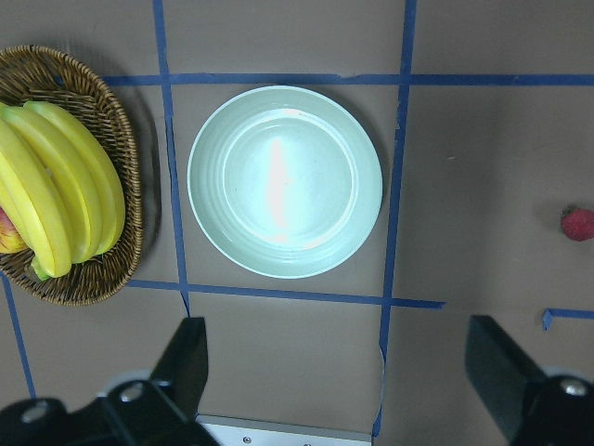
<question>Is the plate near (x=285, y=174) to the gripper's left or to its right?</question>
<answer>left</answer>
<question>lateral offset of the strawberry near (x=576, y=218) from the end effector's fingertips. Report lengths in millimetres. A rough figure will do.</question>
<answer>right by 239</answer>
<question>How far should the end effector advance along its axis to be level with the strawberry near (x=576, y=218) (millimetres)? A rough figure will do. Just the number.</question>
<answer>256</answer>
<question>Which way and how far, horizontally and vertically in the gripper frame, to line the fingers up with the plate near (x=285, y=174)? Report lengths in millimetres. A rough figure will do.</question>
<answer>left by 37, then up by 27</answer>
